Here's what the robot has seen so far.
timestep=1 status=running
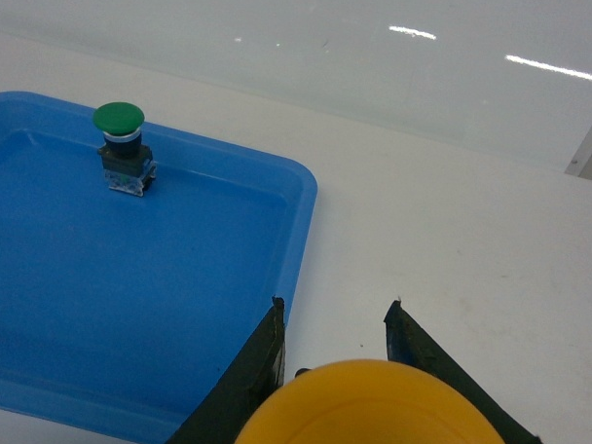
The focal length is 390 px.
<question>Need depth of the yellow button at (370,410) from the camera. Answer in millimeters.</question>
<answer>~60 millimeters</answer>
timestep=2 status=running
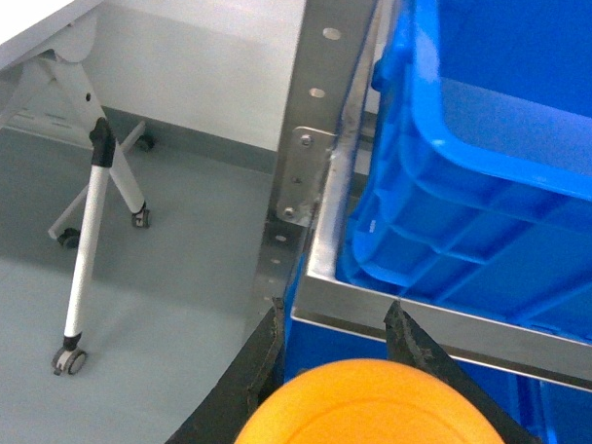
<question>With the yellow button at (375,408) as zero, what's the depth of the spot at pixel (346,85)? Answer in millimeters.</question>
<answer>~259 millimeters</answer>
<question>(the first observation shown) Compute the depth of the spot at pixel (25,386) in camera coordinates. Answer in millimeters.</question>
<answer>~208 millimeters</answer>
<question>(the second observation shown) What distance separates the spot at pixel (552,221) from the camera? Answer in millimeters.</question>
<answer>~196 millimeters</answer>
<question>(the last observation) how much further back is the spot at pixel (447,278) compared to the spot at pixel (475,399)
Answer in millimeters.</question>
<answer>~195 millimeters</answer>
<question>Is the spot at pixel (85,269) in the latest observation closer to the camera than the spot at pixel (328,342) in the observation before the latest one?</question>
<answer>No</answer>
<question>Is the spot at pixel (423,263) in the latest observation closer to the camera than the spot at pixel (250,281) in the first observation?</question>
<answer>Yes</answer>
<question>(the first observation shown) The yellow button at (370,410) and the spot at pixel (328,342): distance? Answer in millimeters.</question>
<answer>~238 millimeters</answer>
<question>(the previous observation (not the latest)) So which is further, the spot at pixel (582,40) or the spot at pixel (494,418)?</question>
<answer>The spot at pixel (582,40)</answer>
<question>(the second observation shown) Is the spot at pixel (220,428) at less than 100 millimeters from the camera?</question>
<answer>Yes</answer>
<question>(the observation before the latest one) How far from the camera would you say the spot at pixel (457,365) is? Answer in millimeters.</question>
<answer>~77 millimeters</answer>
